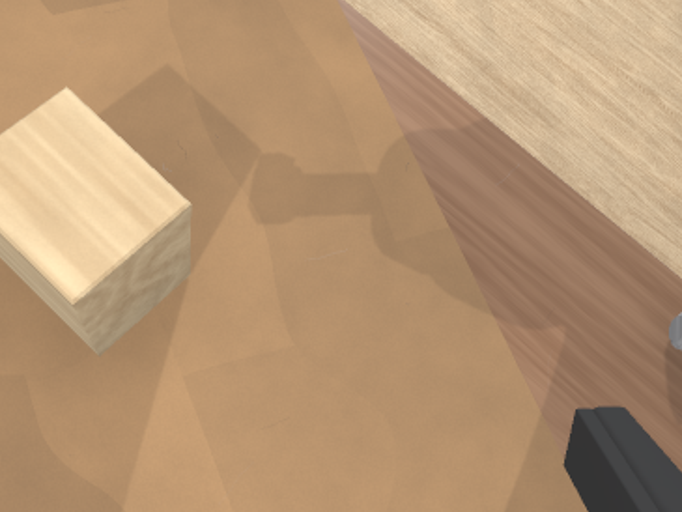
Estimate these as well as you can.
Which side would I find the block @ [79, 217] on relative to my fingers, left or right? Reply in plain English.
To reach the block @ [79, 217], the hand has to go left.

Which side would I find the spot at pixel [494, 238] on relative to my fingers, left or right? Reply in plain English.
To reach the spot at pixel [494, 238], the hand has to go right.

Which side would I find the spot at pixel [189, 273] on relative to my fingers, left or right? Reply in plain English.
To reach the spot at pixel [189, 273], the hand has to go left.

